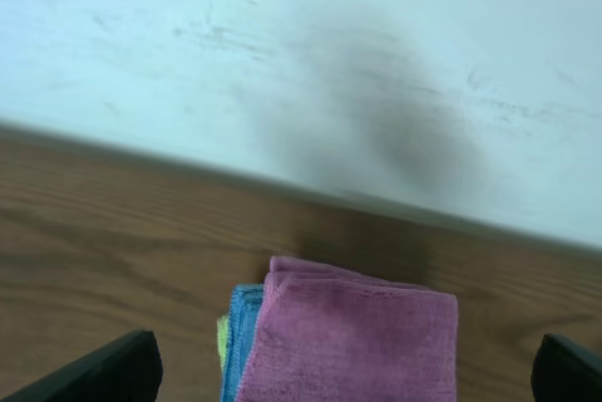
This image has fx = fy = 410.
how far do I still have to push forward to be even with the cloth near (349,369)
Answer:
0.131 meters.
